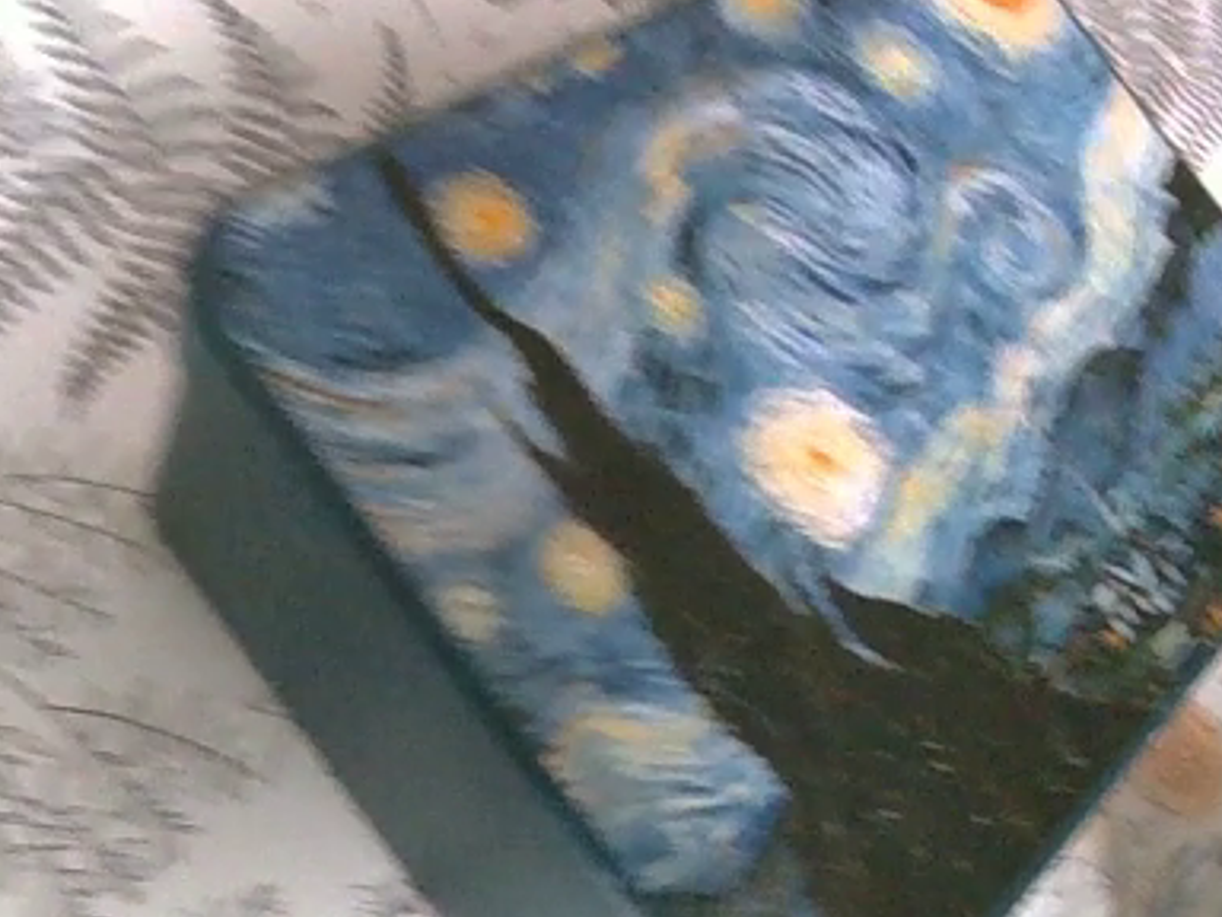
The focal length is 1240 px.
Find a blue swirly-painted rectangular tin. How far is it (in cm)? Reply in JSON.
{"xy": [739, 456], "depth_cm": 16.3}
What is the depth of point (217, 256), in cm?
14.4
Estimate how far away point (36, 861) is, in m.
0.185
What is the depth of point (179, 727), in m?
0.199
